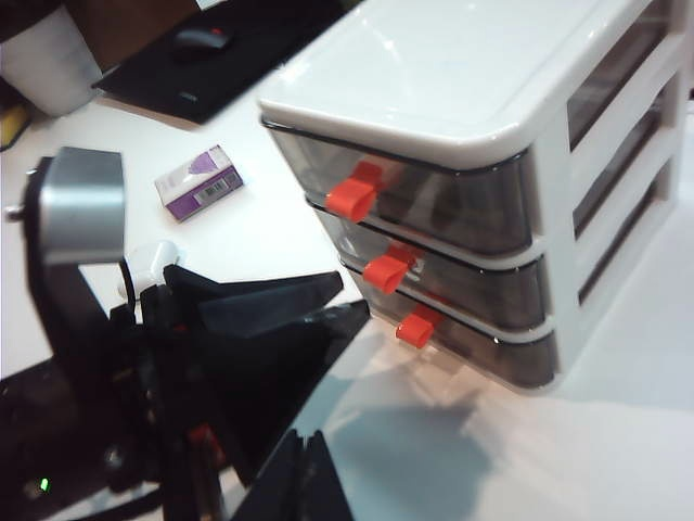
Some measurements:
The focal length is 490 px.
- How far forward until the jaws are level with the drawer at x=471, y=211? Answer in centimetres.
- 9.3 centimetres
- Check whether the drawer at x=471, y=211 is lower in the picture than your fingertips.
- no
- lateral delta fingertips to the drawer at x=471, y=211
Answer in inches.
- 1.9 inches to the right
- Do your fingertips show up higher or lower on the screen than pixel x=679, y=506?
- higher
